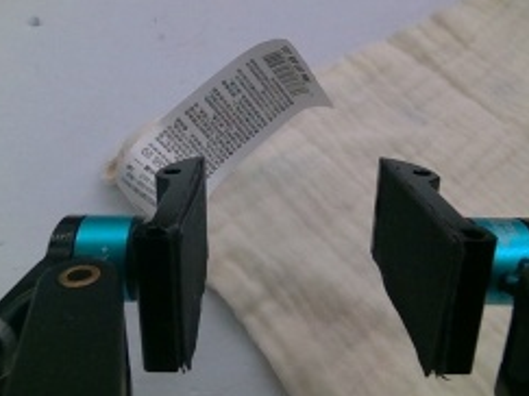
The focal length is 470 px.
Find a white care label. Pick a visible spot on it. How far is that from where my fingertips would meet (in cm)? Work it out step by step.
Where the fingertips would meet: at (286, 205), depth ≈ 11.4 cm
White care label: at (229, 114), depth ≈ 15.8 cm
Ahead = object depth - fingertip depth = 15.8 - 11.4 = 4.4 cm
Right of the fingertips ≈ -1.5 cm
Down from the fingertips ≈ -2.8 cm
Total distance = √(ahead² + right² + down²) = √(4.4² + (-1.5)² + (-2.8)²) = 5.4 cm
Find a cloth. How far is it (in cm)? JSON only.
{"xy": [440, 131], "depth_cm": 19.3}
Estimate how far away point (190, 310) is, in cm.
8.3
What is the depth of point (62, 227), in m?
0.083
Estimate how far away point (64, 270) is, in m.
0.069
